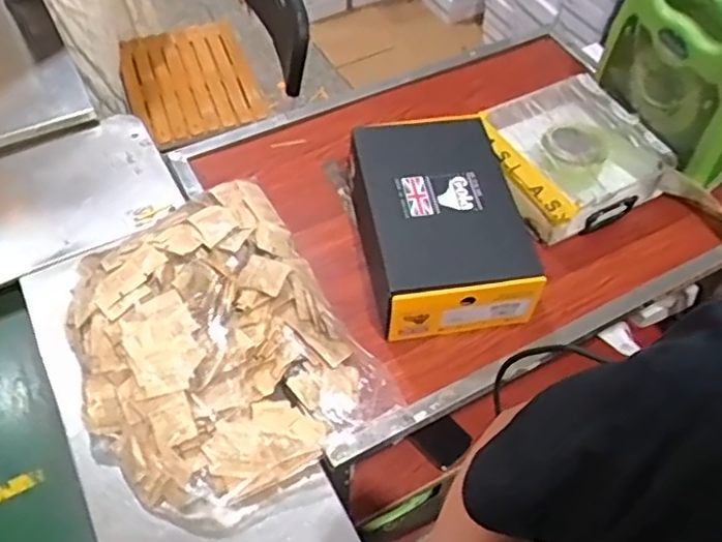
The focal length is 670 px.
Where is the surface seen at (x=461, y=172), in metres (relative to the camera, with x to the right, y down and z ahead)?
(0.145, -0.142, 0.962)

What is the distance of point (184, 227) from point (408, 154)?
32.8 cm

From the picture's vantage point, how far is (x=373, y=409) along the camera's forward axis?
850 mm

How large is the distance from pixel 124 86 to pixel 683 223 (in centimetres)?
121.4

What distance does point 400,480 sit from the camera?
116.5cm

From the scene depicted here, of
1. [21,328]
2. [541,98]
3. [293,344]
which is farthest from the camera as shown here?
[541,98]

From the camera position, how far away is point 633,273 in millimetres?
1037

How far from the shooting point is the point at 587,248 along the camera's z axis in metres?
1.02

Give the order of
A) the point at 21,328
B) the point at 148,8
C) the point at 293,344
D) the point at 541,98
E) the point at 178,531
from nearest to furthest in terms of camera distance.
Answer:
the point at 178,531
the point at 293,344
the point at 21,328
the point at 541,98
the point at 148,8

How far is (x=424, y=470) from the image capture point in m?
1.15

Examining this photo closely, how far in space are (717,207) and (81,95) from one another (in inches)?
44.29

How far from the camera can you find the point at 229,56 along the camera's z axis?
5.112ft

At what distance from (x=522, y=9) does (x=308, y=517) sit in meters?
1.76

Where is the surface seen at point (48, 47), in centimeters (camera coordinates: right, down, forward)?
(-61.9, -44.3, 132.0)

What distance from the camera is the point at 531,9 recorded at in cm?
202.3

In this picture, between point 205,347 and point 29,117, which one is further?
point 29,117

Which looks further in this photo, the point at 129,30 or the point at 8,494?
the point at 129,30

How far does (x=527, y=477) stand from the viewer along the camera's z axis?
1.036 ft

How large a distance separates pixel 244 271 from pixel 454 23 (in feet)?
5.93

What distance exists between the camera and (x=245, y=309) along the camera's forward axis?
0.89 m

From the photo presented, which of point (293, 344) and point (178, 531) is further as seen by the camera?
point (293, 344)

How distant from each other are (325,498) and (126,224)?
562mm

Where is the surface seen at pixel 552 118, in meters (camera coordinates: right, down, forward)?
(0.313, -0.249, 1.087)
